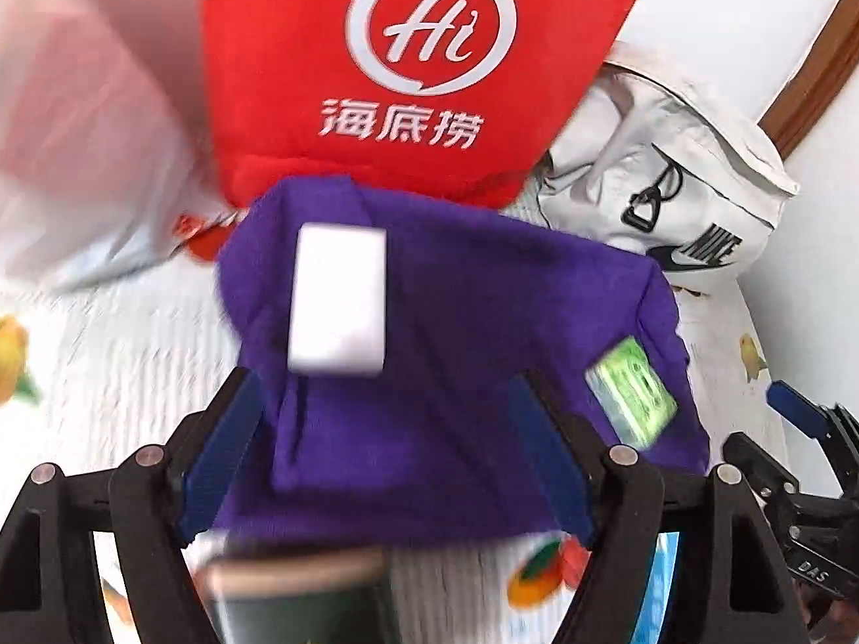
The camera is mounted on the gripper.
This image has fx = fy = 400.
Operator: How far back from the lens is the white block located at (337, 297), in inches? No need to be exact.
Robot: Approximately 9 inches.
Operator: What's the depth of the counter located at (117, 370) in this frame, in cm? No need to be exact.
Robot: Around 20 centimeters.
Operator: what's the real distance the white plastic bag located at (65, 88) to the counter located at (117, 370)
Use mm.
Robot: approx 161 millimeters
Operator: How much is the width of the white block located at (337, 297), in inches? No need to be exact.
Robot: Somewhere near 2 inches.
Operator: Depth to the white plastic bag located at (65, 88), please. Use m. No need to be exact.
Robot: 0.12 meters, roughly.
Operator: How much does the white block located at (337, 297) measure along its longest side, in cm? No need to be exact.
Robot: Somewhere around 9 centimeters.
